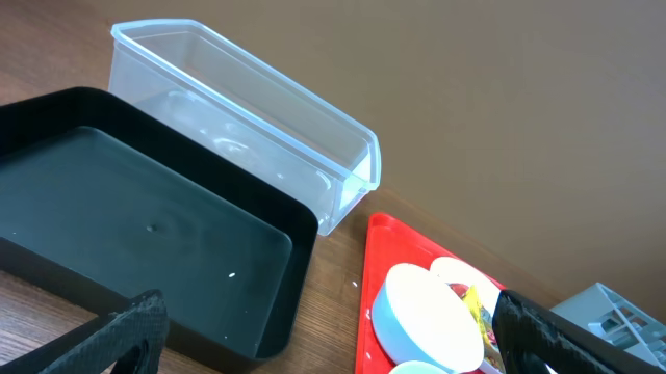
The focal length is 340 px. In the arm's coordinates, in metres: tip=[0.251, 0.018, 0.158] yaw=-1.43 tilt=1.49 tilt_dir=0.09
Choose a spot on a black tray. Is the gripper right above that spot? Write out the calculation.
Black tray: pixel (124, 229)
Where the gripper would land: below the picture
Gap right in the picture ≈ -0.096 m
Gap up in the picture ≈ 0.151 m
Picture right, in the arm's axes = (cos(yaw), sin(yaw)) = (cos(-1.43), sin(-1.43)) = (0.140, -0.990)
Picture up, in the arm's axes = (-sin(yaw), cos(yaw)) = (0.990, 0.140)
Move = gap right · picture right + gap up · picture up = -0.096 · (0.140, -0.990) + 0.151 · (0.990, 0.140) = (0.136, 0.116) m
New position = tip + move = (0.251, 0.018) + (0.136, 0.116) = (0.387, 0.134) m
Distance to move = √(0.136² + 0.116²) = 0.179 m
Lined up (within 0.02 m)? 0.179 ≥ 0.02, so no
